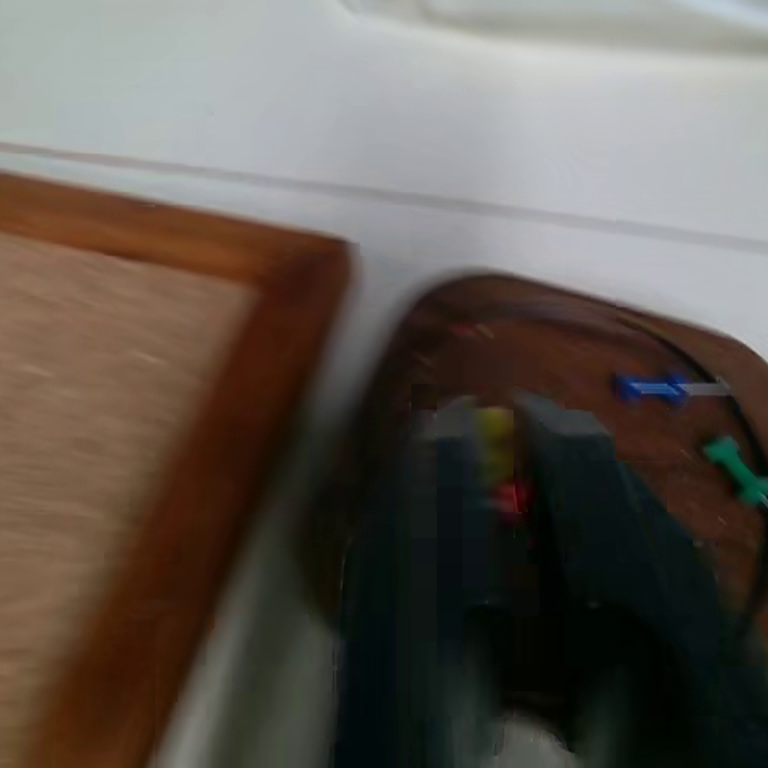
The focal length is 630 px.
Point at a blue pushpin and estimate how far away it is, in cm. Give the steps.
Pixel: (669, 388)
Endpoints: (616, 390), (728, 390)
Size in pixels = 728 - 616 = 112 px
True size ~ 2.5 cm
Distance from the camera = focal length * true size / size in pixels = 630 * 2.5 / 112 = 14.1 cm
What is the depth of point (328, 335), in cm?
14.9
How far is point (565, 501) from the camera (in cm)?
6.8
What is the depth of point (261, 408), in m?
0.134
